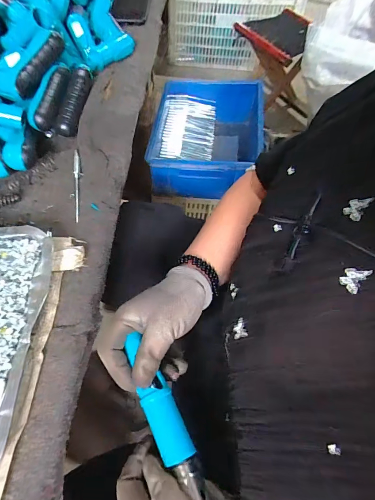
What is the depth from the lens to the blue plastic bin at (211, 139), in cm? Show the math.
Opposite edges: (204, 81), (205, 199)
Physical size across the line of sight ~ 31.7 cm
Size in pixels = sqrt((205 - 204)**2 + (199 - 81)**2) = 118 px
Focal length ~ 320 px
Distance from the camera = focal length * physical size / size in pixels = 320 * 31.7 / 118 = 86.0 cm
